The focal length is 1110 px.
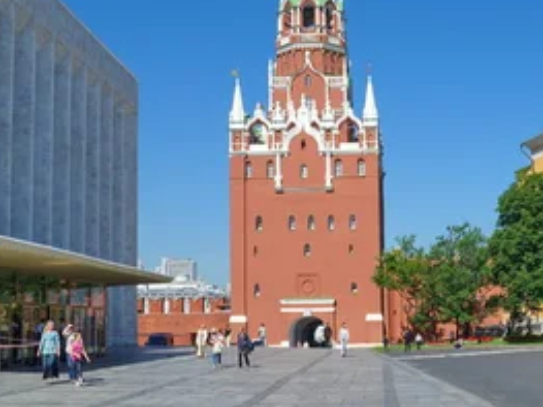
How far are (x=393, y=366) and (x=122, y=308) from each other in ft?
108

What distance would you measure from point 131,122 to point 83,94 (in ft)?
47.9

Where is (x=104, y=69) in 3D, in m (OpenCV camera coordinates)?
(-9.95, -8.06, 67.69)

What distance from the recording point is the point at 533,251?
195 feet

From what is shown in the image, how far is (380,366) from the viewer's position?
40.9 meters

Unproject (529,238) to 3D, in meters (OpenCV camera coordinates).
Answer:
(13.90, 1.93, 59.26)

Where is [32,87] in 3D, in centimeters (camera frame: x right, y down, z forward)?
(-1094, -535, 5241)

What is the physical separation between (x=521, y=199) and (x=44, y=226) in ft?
82.5

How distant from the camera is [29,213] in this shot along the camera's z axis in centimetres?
5115

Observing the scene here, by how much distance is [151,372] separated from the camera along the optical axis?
3563cm

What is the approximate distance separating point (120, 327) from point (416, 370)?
37.2 meters

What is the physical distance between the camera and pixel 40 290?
41459 mm

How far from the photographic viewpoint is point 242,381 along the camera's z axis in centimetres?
3072

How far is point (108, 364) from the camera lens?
43146mm

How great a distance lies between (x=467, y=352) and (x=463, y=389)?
101 feet

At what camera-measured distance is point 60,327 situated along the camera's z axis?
4402 centimetres

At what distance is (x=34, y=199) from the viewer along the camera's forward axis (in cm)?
5315

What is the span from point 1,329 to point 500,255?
31.9 meters
